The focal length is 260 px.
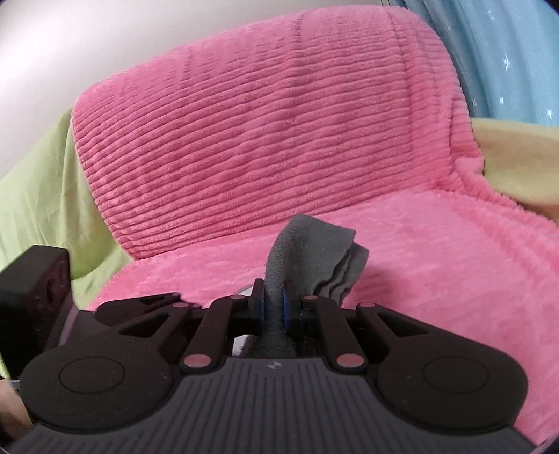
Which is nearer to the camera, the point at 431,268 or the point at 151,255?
the point at 431,268

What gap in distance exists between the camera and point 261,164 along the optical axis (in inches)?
16.70

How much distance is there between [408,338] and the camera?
6.0 centimetres

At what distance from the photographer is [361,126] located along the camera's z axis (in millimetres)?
410

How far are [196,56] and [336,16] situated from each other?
0.273m

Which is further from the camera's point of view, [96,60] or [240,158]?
[96,60]

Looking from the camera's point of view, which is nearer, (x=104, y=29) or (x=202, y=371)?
(x=202, y=371)

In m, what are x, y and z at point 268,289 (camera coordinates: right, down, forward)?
(-0.002, 0.033, 0.126)

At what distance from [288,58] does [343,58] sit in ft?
0.316

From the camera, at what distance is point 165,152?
41.3cm

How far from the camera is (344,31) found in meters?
0.371

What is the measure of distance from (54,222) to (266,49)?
0.622m

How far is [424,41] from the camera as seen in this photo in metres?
0.353

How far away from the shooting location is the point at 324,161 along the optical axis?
0.426 metres

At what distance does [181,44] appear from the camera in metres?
0.490

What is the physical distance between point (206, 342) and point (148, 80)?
47.8 centimetres

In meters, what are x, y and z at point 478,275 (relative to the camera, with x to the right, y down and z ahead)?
(0.210, 0.054, 0.203)
